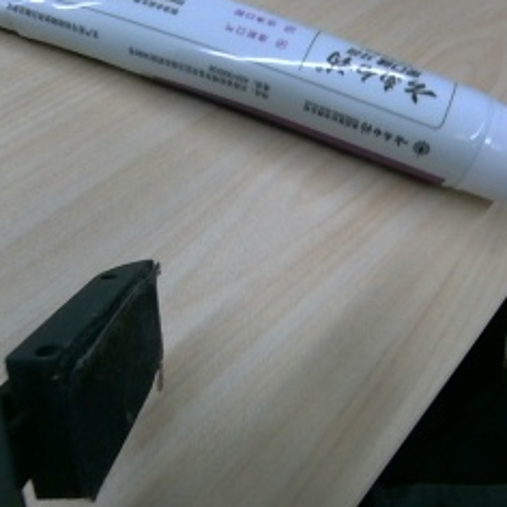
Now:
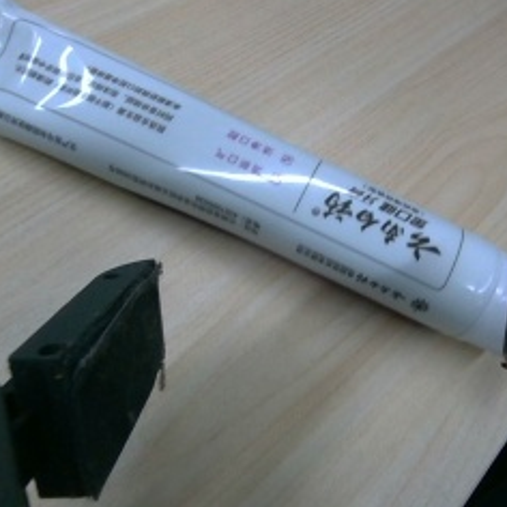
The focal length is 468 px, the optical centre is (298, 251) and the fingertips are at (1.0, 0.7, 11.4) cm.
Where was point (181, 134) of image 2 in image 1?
[192, 14]
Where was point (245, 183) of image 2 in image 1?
[254, 49]
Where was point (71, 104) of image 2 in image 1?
out of view
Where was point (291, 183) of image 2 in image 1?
[294, 47]
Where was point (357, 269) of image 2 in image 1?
[361, 118]
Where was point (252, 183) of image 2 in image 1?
[259, 49]
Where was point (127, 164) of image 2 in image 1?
[145, 44]
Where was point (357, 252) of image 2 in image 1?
[360, 101]
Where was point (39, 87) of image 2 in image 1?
out of view
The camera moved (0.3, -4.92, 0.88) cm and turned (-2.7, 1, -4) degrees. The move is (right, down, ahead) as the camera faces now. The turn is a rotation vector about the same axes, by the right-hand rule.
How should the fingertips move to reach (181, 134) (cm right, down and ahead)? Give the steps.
Match in image 1: (192, 14)
Lens distortion: small
With the camera's turn undone = (192, 14) rotated by (2.7, -1, 4) degrees = (199, -23)
Shift in y = -23 - 134 = -157 px
Pixels from centre = -23 - 251 = -274 px
Depth = (focal length * move down - pixels from centre * move ahead) / shift = (468 * (-4.92) - (-274) * 0.88) / (-157) = (-2302.56 - (-241.12)) / (-157) = -2061.44 / (-157) = 13.1 cm
Right of the camera = (x - centre x) * depth / focal length = (181 - 298) * 13.1 / 468 = -3.3 cm
Down from the camera = (y - centre y) * depth / focal length = (134 - 251) * 13.1 / 468 = -3.3 cm
Offset = (right, down, depth) - fingertips = (-3.3, -3.3, 13.1) - (1.0, 0.7, 11.4) = (-4.3, -4.0, 1.7) cm
Between the fingers? no
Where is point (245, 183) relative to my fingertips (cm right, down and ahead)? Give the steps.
Match in image 1: (254, 49)
Lens distortion: small
With the camera's turn undone = (254, 49) rotated by (2.7, -1, 4) degrees = (260, 19)
Shift in y = 19 - 183 = -164 px
Pixels from centre = 19 - 251 = -232 px
Depth = (focal length * move down - pixels from centre * move ahead) / shift = (468 * (-4.92) - (-232) * 0.88) / (-164) = (-2302.56 - (-204.16)) / (-164) = -2098.4 / (-164) = 12.8 cm
Right of the camera = (x - centre x) * depth / focal length = (245 - 298) * 12.8 / 468 = -1.4 cm
Down from the camera = (y - centre y) * depth / focal length = (183 - 251) * 12.8 / 468 = -1.9 cm
Offset = (right, down, depth) - fingertips = (-1.4, -1.9, 12.8) - (1.0, 0.7, 11.4) = (-2.4, -2.6, 1.4) cm
Between the fingers? no
